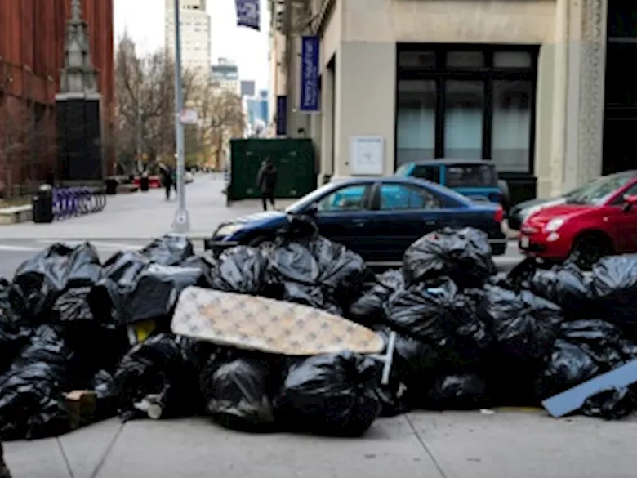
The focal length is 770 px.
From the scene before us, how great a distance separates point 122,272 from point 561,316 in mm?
3296

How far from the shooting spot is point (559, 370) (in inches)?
218

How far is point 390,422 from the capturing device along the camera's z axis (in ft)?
16.9

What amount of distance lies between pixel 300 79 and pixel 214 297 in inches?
944

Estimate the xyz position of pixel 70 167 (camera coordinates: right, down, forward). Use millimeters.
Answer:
(-11796, -3422, 36636)

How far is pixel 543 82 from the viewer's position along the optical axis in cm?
2139

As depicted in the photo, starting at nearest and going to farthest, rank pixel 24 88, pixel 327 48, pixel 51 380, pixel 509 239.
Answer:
pixel 51 380 < pixel 509 239 < pixel 327 48 < pixel 24 88

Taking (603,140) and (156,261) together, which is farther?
(603,140)

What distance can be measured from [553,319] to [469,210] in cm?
591

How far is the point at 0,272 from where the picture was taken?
40.2ft

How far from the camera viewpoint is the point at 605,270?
6064mm

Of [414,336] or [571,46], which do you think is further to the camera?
[571,46]

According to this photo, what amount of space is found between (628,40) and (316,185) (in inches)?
484

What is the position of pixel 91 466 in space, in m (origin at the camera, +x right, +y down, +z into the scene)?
(-1.27, 1.27, 4.37)

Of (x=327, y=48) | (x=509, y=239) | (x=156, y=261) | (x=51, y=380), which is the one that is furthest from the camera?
(x=327, y=48)

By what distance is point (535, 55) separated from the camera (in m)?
21.6

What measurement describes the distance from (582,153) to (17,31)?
36.3 m

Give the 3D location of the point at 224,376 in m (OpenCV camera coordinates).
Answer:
(-0.60, 0.87, 4.95)

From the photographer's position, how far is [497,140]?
72.5 ft

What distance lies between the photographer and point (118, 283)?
5.58 metres

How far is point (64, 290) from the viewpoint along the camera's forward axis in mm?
5816

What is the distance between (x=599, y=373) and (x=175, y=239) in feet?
12.1

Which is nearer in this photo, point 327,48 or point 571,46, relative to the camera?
point 571,46
